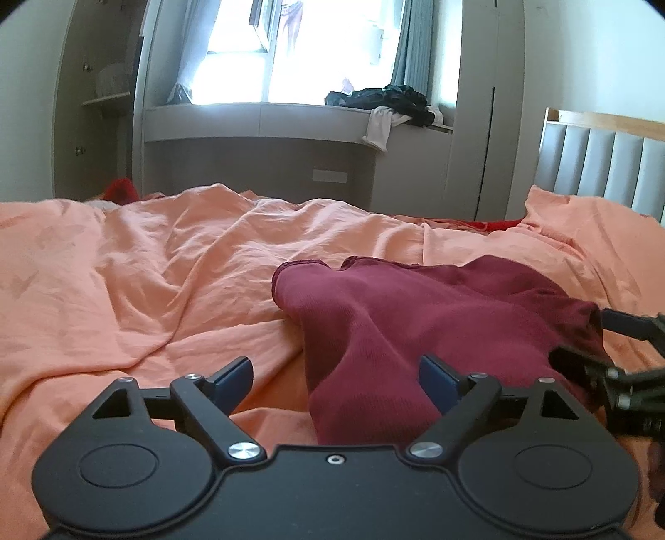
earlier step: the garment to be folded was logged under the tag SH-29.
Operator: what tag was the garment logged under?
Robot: the garment was logged under SH-29.
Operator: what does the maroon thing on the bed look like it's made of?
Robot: soft fabric
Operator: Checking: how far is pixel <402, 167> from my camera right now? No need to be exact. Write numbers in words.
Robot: One hundred seventy-three centimetres.
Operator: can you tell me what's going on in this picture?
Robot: a black gripper is in front of a bed with rumpled peach bedding and a maroon piece of fabric on it, with a bright window and some clothes on the sill behind.
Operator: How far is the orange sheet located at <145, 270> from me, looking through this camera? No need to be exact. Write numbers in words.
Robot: Thirty-seven centimetres.
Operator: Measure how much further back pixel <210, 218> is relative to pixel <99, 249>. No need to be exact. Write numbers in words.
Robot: Twelve centimetres.
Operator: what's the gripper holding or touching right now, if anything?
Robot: nothing clearly in its grip
